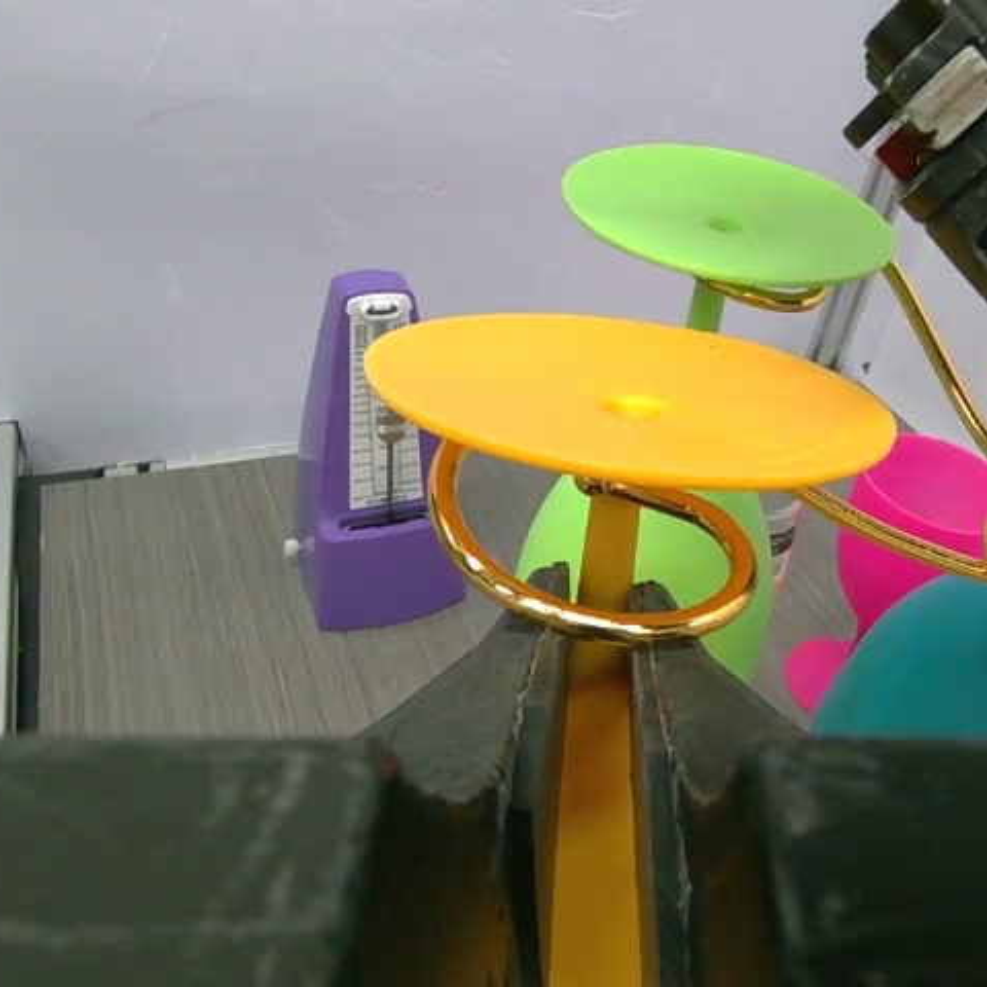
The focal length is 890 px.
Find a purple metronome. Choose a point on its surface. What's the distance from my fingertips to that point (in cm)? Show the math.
Where the fingertips would meet: pixel (597, 597), depth ≈ 14.9 cm
Purple metronome: pixel (383, 576), depth ≈ 52.6 cm
Forward = object depth - fingertip depth = 52.6 - 14.9 = 37.7 cm
Right of the fingertips ≈ -13.4 cm
Down from the fingertips ≈ 3.1 cm
Total distance = √(forward² + right² + down²) = √(37.7² + (-13.4)² + 3.1²) = 40.1 cm
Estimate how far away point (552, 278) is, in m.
0.747
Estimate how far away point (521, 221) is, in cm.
70.4
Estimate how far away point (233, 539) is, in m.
0.581
